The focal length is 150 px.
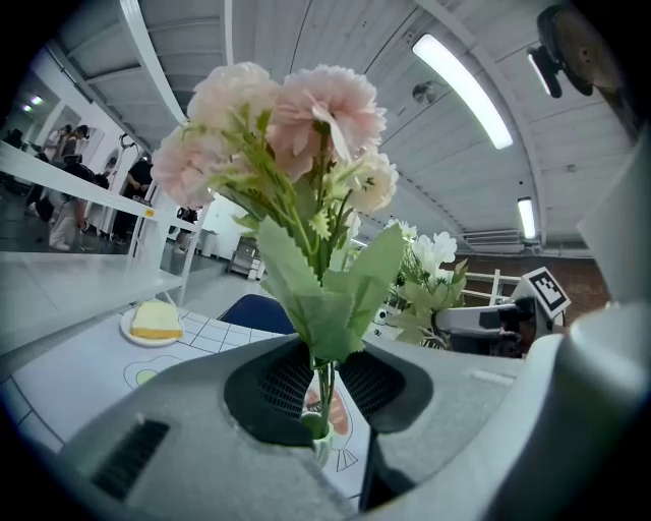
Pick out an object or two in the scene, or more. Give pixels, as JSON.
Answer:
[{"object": "plate", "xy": [152, 340]}]

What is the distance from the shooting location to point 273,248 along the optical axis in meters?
0.069

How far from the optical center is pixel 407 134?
1526mm

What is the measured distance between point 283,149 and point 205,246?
531.4 cm

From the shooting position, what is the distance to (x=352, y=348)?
0.080 metres

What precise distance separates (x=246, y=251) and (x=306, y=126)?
4918 mm

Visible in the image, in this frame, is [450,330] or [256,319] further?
[256,319]

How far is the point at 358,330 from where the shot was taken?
0.081m

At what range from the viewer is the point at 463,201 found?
2.227 m

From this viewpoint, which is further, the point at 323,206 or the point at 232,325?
the point at 232,325

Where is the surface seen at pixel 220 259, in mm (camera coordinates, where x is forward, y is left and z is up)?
(4170, 3246, -111)

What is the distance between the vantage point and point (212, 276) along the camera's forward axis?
133.85 inches

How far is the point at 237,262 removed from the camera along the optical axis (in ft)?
14.179

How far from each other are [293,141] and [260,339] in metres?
0.490

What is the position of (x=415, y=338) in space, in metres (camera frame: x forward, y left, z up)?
(0.166, -0.114, -0.105)

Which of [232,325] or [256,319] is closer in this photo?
[232,325]

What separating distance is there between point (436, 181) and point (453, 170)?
38.2 cm

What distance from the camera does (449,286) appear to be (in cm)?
17.3
